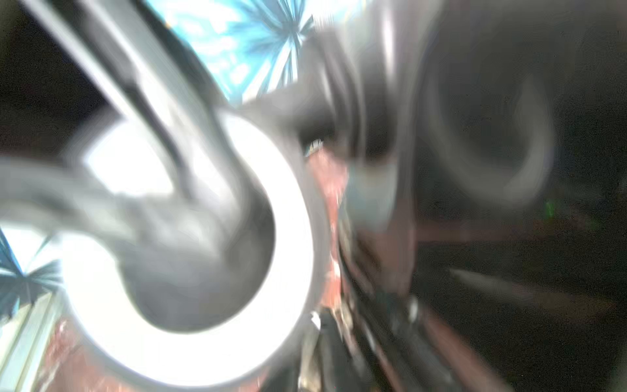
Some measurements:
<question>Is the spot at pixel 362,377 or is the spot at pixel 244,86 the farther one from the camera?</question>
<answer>The spot at pixel 244,86.</answer>
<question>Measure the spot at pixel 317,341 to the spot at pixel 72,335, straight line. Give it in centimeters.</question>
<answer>~43.1 cm.</answer>
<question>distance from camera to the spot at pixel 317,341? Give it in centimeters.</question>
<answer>~7.2 cm.</answer>
